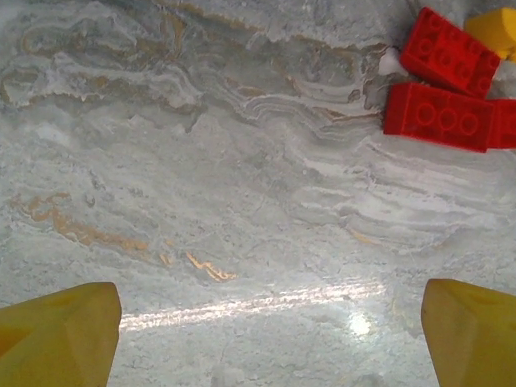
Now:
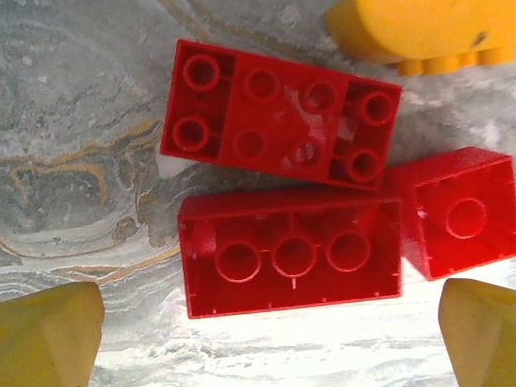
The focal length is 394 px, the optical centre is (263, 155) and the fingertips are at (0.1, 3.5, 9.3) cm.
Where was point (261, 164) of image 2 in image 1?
[447, 69]
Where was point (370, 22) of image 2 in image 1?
[506, 21]
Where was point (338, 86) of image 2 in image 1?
[480, 47]
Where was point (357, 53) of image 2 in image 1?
[480, 39]
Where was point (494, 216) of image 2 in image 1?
out of view
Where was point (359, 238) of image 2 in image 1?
[474, 119]
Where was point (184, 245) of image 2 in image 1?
[406, 98]
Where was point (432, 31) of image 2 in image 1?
out of view
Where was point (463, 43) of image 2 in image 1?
out of view
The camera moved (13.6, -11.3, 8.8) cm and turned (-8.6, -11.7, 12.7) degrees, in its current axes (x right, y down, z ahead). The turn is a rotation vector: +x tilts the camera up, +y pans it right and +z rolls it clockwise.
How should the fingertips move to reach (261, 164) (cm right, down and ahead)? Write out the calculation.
Match in image 1: (447, 69)
Lens distortion: small
Without the rotation = (447, 69) rotated by (8.6, 11.7, -12.7) degrees = (535, -68)
Disparity in x = 535 − 261 = 274 px
Pixels from centre = 535 − 263 = 272 px
Depth = (focal length × move right − pixels from centre × move ahead) / disparity = (394 × 13.6 − 272 × 8.8) / 274 = (5358.4 − 2393.6) / 274 = 2964.8 / 274 = 10.8 cm
Right of the camera = (x − centre x) × depth / focal length = (261 − 263) × 10.8 / 394 = -0.1 cm
Down from the camera = (y − centre y) × depth / focal length = (164 − 155) × 10.8 / 394 = 0.2 cm
Offset = (right, down, depth) − fingertips = (-0.1, 0.2, 10.8) − (0.1, 3.5, 9.3) = (-0.2, -3.3, 1.5) cm
Would closing now pinch that exact spot? no
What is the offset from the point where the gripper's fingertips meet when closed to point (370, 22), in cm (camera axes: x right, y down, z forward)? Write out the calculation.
Match in image 1: (506, 21)
Lens distortion: small
Without the rotation = (506, 21) rotated by (8.6, 11.7, -12.7) degrees = (608, -155)
Disparity in x = 608 − 370 = 238 px
Pixels from centre = 608 − 263 = 345 px
Depth = (focal length × move right − pixels from centre × move ahead) / disparity = (394 × 13.6 − 345 × 8.8) / 238 = (5358.4 − 3036) / 238 = 2322.4 / 238 = 9.8 cm
Right of the camera = (x − centre x) × depth / focal length = (370 − 263) × 9.8 / 394 = 2.7 cm
Down from the camera = (y − centre y) × depth / focal length = (22 − 155) × 9.8 / 394 = -3.3 cm
Offset = (right, down, depth) − fingertips = (2.7, -3.3, 9.8) − (0.1, 3.5, 9.3) = (2.6, -6.8, 0.5) cm
Would closing now pinch that exact spot? no
